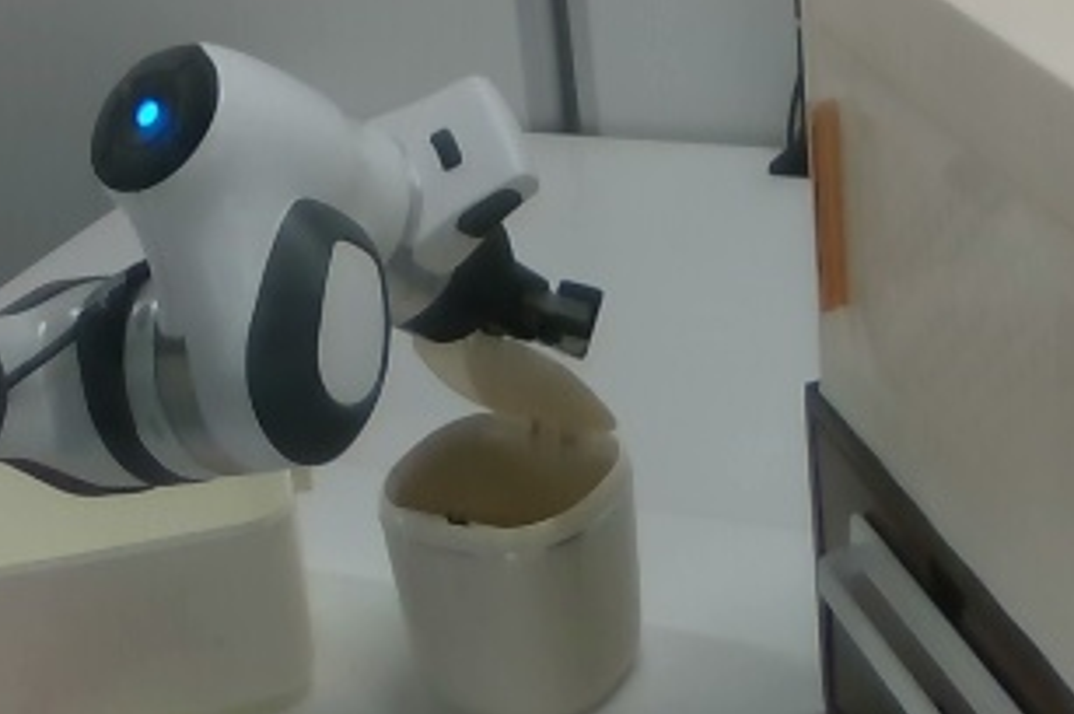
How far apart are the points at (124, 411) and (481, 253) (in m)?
0.211
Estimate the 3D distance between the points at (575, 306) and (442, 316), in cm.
7.7
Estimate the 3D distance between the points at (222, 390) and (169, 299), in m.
0.045
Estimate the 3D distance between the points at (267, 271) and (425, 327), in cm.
17.0
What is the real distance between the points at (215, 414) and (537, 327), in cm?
27.4
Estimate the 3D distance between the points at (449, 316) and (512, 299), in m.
0.039
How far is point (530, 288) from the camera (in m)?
1.072
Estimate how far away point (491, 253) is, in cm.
103.9
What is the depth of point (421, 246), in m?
0.976
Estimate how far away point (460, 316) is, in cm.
104.5
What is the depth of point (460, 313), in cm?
104.2
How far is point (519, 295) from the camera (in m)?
1.064
